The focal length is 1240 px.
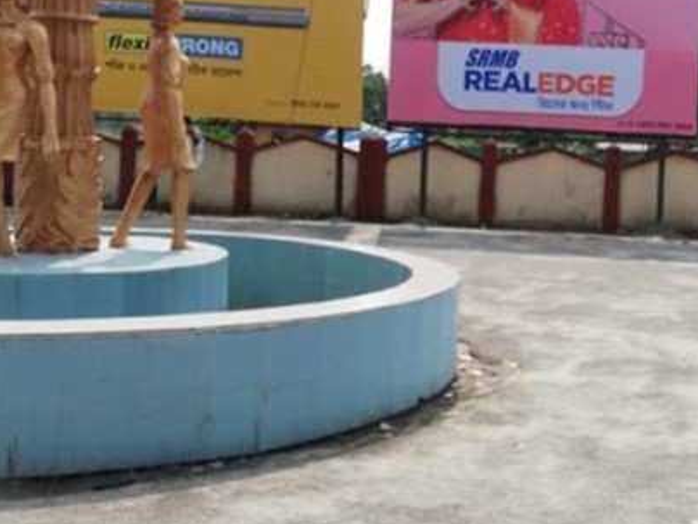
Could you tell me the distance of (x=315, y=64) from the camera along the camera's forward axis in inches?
836

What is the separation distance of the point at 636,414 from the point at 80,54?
4.47 metres

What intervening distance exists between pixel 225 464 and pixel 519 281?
8362mm

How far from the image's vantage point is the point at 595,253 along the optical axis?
18157 millimetres

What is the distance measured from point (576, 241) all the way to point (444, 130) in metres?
3.04

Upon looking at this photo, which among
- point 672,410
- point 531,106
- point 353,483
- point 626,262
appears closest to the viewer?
point 353,483

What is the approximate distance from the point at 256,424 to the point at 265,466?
0.76ft

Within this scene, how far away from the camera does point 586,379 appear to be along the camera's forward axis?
8.55m

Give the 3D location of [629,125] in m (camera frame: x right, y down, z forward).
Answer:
(4.74, -2.30, 20.53)

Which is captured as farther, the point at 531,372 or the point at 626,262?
the point at 626,262

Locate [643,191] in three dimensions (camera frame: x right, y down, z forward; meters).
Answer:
(5.30, -1.26, 21.92)

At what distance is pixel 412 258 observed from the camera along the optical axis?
939cm

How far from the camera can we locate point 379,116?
206 ft

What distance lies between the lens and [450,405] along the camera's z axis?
25.0ft

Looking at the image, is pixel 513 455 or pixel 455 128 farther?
pixel 455 128

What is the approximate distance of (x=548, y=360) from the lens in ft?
30.3

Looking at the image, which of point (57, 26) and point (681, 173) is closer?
point (57, 26)

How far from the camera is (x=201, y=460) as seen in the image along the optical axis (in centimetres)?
622

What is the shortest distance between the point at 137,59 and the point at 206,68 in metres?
1.20

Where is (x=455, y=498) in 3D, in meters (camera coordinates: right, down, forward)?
(0.50, 1.09, 5.81)

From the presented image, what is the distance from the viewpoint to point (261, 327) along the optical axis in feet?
20.6

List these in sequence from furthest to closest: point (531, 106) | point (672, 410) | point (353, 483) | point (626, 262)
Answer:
point (531, 106)
point (626, 262)
point (672, 410)
point (353, 483)

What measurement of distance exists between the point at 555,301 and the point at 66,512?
25.4ft
